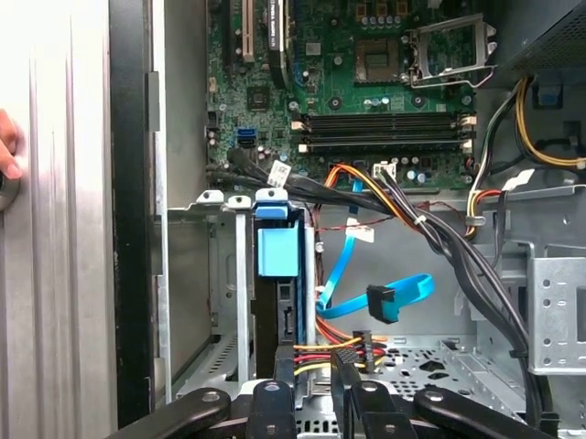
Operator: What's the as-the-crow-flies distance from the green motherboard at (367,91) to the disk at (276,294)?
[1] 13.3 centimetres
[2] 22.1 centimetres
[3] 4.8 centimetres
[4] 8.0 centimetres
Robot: 2
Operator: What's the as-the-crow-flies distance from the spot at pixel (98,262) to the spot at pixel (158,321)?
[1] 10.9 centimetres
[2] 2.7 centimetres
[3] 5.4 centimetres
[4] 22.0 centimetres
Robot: 4
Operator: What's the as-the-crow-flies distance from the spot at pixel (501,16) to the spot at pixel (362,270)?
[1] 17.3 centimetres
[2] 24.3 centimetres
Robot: 2
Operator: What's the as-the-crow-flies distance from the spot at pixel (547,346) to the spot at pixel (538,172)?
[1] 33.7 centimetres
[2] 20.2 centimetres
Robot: 2
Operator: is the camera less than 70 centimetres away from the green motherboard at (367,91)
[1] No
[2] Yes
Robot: 2
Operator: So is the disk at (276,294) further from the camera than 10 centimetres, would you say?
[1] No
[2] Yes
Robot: 2
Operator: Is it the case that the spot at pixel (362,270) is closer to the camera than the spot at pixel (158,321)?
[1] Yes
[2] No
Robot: 2
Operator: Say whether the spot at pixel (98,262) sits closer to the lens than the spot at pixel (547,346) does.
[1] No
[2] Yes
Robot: 1
